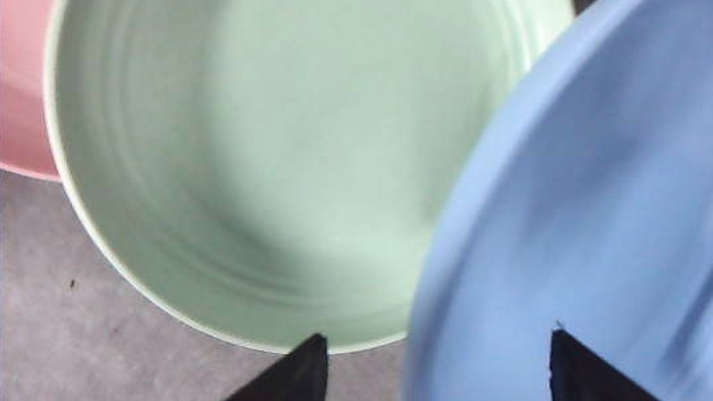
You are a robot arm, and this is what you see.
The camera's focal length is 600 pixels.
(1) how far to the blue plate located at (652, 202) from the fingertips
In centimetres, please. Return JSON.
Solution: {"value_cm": 10.1}
